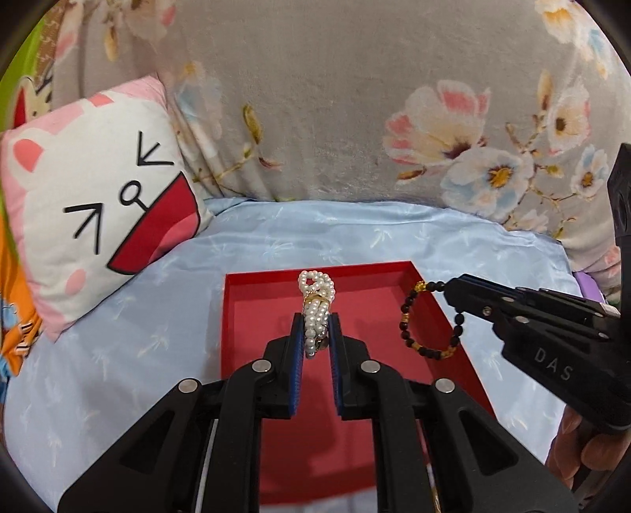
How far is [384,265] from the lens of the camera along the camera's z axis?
0.31 meters

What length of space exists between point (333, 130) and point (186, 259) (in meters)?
0.30

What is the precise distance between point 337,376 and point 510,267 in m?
0.48

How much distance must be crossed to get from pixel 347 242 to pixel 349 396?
0.33 m

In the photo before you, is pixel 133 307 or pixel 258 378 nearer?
pixel 258 378

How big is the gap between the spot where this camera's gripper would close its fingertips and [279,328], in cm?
15.7

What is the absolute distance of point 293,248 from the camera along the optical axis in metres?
0.36

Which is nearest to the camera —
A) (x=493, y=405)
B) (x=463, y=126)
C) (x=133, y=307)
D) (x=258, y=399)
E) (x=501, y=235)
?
(x=258, y=399)

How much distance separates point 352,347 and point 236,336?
0.682 feet

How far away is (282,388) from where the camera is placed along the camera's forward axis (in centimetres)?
6.7

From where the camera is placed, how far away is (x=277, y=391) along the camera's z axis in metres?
0.07

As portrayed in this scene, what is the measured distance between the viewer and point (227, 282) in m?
0.26

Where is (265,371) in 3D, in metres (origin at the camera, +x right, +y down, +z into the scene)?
(-0.016, 0.036, 0.070)

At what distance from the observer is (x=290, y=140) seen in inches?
14.58

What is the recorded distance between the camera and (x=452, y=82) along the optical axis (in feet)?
0.83

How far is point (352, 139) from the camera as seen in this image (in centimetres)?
36.3

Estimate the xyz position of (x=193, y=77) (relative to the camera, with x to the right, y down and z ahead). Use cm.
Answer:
(-20.3, -29.8, 28.5)

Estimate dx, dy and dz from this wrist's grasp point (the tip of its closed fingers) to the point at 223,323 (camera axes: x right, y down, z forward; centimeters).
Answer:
(-9.0, 3.1, 8.9)

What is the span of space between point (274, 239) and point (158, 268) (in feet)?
0.61

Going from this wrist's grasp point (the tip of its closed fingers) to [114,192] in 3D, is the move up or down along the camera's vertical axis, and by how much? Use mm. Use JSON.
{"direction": "up", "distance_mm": 119}

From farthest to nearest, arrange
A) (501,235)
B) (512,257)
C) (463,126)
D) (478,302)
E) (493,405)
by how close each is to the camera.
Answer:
(501,235)
(512,257)
(463,126)
(493,405)
(478,302)

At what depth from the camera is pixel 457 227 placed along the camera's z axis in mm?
413

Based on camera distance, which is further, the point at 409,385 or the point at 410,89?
the point at 410,89

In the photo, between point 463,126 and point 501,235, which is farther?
point 501,235

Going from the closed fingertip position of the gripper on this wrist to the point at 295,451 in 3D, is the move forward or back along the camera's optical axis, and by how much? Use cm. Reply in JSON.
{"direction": "forward", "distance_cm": 3.8}

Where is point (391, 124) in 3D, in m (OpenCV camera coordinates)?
(0.121, -0.211, 0.333)

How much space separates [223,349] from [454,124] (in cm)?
45.1
